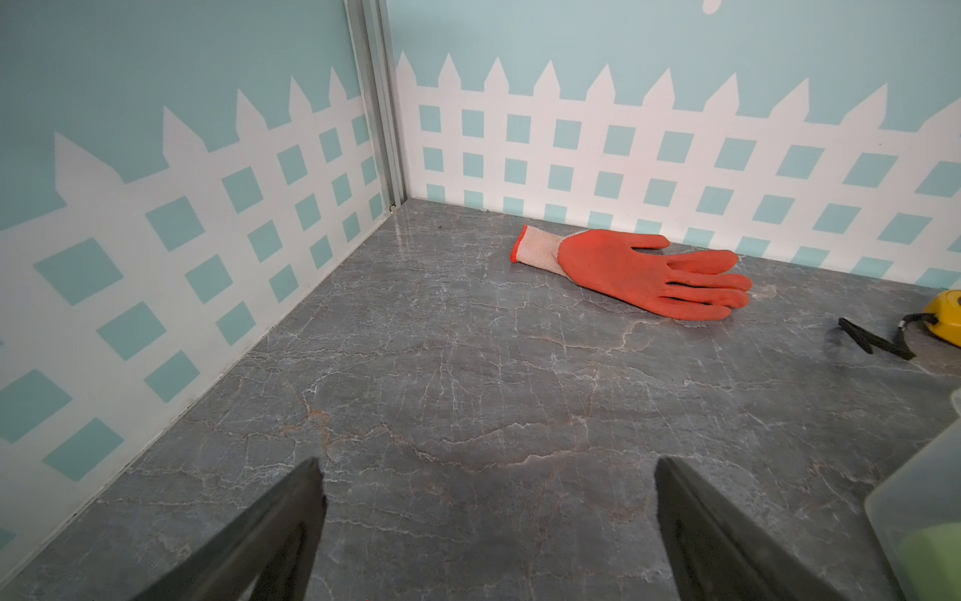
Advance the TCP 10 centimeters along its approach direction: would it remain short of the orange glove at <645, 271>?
yes
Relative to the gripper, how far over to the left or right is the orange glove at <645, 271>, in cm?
right 15.7
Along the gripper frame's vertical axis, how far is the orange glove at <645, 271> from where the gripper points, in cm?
down 4.4
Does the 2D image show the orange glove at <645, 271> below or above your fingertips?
above
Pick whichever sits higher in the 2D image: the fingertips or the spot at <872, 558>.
the fingertips
